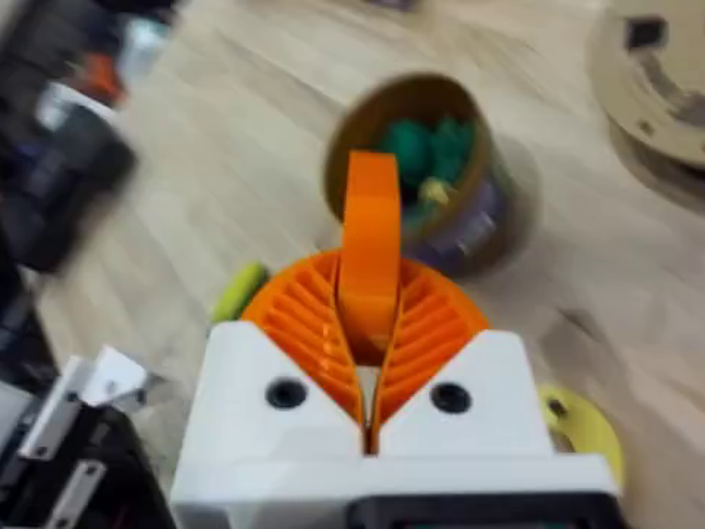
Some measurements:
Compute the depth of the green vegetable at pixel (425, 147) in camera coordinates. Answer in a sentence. Relative to the camera, the green vegetable at pixel (425, 147) sits at a depth of 0.439 metres.
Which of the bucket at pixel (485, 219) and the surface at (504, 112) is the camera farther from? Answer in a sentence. Of the bucket at pixel (485, 219) and the surface at (504, 112), the one sitting further away is the surface at (504, 112).
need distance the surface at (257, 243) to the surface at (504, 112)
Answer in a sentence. The distance from the surface at (257, 243) to the surface at (504, 112) is 0.298 metres.
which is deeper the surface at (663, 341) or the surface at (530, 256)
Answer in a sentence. Between the surface at (663, 341) and the surface at (530, 256), the one lying at greater depth is the surface at (530, 256).
